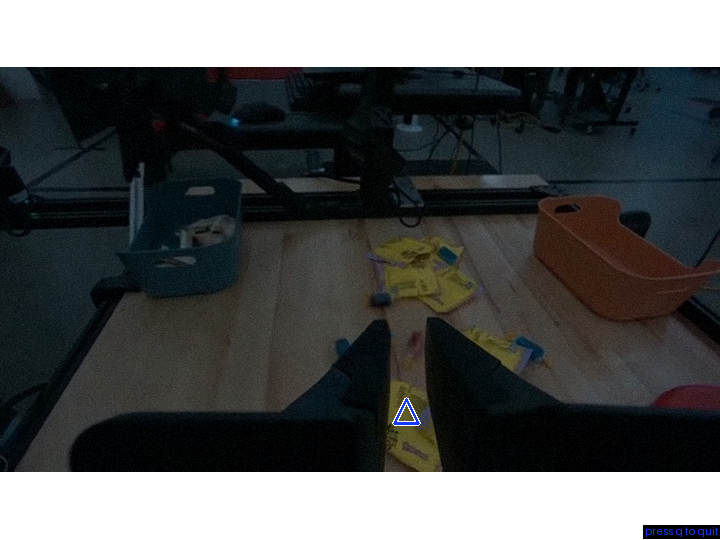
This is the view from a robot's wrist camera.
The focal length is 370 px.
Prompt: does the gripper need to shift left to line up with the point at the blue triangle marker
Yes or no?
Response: No.

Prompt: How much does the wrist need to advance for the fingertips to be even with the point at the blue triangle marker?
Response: 17.5 cm.

